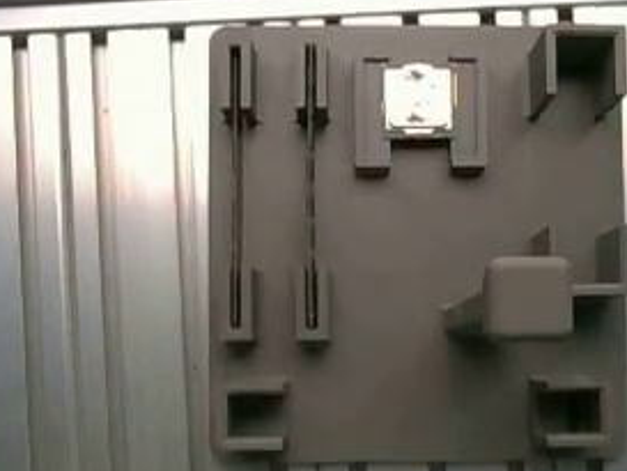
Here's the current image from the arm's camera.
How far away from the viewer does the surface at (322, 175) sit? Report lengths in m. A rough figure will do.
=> 0.46 m
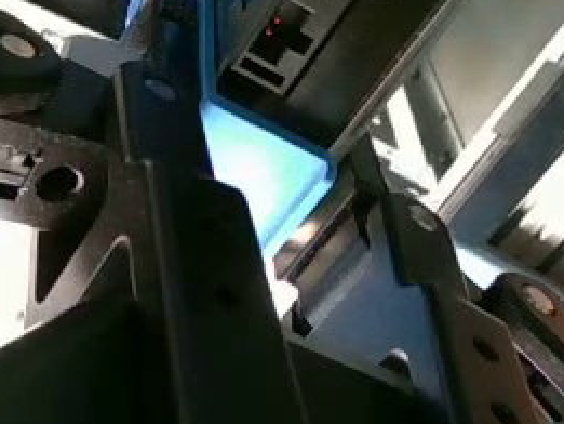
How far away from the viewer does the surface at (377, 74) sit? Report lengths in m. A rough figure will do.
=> 0.13 m
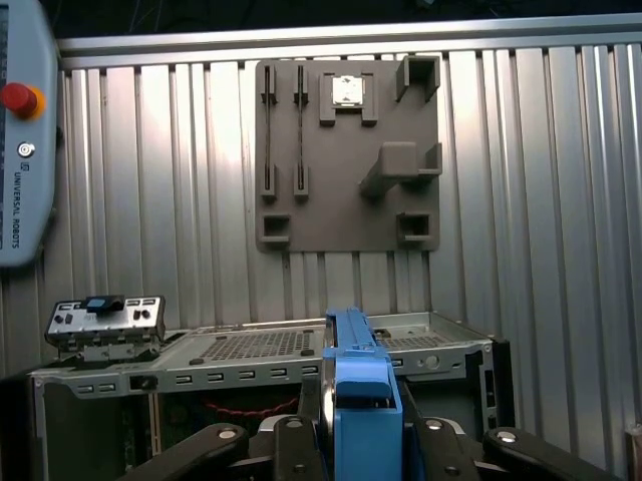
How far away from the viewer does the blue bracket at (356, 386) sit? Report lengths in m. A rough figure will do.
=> 0.11 m
